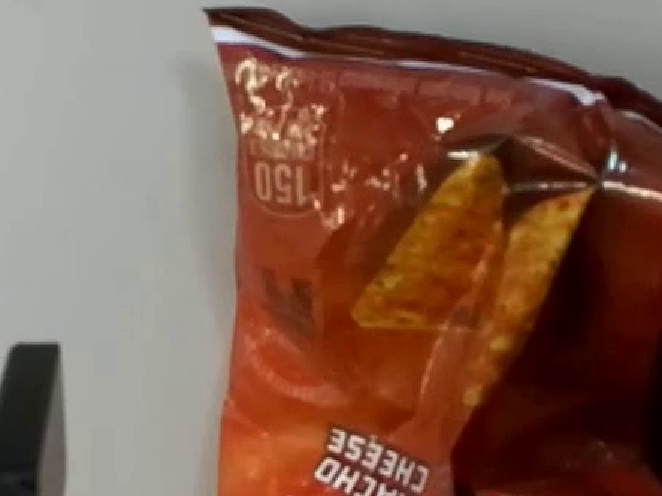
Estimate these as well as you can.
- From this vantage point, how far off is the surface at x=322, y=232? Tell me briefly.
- Around 20.2cm.
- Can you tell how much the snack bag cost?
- I can't tell its price from this photo.
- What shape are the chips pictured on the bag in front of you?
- Triangular
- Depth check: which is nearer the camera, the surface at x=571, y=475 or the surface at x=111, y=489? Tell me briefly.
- The surface at x=571, y=475, I think.
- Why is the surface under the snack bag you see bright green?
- It isn't green; it's pale grey.
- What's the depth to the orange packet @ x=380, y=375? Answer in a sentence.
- Its depth is about 20.6cm.
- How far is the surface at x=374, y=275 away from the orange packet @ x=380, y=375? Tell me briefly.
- approx 2.0cm
